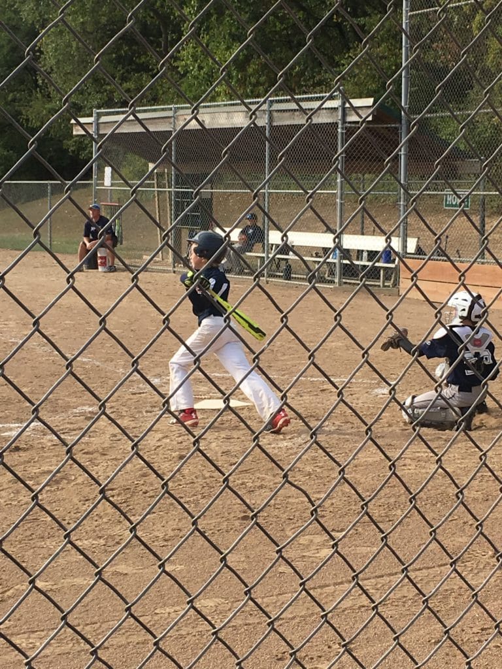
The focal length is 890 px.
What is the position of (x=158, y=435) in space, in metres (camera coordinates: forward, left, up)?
(6.93, 0.72, -0.79)

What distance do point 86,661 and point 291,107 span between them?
13.8 metres

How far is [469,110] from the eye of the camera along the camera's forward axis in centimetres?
1414

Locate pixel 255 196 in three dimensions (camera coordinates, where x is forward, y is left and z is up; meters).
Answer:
(2.19, -0.01, 0.34)

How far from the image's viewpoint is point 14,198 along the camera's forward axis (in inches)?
1165

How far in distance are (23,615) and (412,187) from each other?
16222mm

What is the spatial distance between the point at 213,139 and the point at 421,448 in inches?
185

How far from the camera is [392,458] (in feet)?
20.9

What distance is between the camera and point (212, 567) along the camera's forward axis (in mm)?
4480

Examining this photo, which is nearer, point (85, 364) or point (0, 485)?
point (0, 485)

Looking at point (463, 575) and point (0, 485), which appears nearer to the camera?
point (463, 575)

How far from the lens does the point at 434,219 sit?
76.3 feet

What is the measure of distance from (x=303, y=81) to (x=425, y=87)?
40.6ft

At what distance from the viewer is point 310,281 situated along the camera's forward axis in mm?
2467

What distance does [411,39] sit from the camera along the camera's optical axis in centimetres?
273

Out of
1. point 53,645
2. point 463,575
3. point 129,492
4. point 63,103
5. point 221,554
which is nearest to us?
point 63,103

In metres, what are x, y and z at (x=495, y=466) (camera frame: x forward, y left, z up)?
(5.99, -1.65, -0.90)

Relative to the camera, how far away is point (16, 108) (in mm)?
44656

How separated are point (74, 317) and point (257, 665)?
9823 mm

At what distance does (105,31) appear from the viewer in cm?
3856

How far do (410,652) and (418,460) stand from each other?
2755mm

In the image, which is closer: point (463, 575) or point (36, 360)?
point (463, 575)

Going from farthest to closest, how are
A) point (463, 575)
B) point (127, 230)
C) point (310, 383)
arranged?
point (127, 230)
point (310, 383)
point (463, 575)
